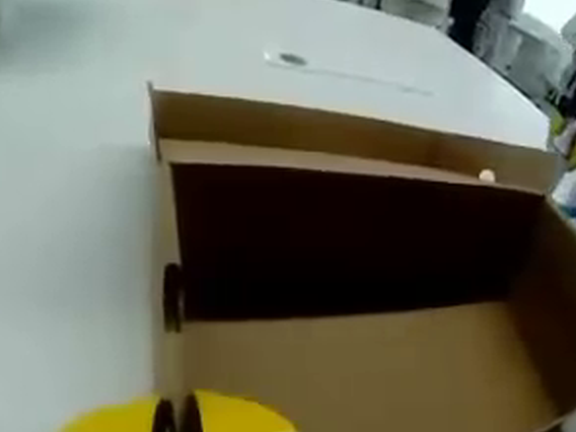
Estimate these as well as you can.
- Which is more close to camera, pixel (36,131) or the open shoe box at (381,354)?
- Between pixel (36,131) and the open shoe box at (381,354), the lens is nearest to the open shoe box at (381,354).
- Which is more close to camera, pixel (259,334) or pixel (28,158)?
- Between pixel (259,334) and pixel (28,158), the lens is nearest to pixel (259,334).
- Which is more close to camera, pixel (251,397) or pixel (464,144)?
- Between pixel (251,397) and pixel (464,144), the lens is nearest to pixel (251,397).
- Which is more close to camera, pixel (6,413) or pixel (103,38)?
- Between pixel (6,413) and pixel (103,38), the lens is nearest to pixel (6,413).
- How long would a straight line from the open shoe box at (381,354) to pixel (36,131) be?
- Between the open shoe box at (381,354) and pixel (36,131), the distance is 33.3 cm.
